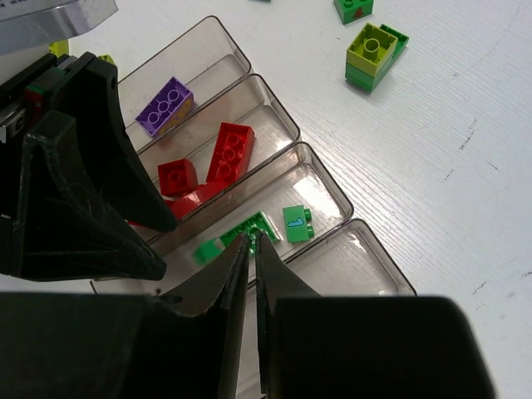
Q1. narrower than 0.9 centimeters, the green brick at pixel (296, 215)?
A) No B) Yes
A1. A

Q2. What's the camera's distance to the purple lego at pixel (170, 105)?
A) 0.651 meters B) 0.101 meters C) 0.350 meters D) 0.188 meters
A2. C

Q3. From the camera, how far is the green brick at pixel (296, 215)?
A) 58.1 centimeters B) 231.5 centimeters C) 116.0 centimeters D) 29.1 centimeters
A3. D

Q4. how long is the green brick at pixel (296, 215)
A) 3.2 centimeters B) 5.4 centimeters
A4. A

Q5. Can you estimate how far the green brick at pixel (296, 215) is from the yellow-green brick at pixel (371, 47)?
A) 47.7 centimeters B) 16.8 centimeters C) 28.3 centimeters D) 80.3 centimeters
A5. B

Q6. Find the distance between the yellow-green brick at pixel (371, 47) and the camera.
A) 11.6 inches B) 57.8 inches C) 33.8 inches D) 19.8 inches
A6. A

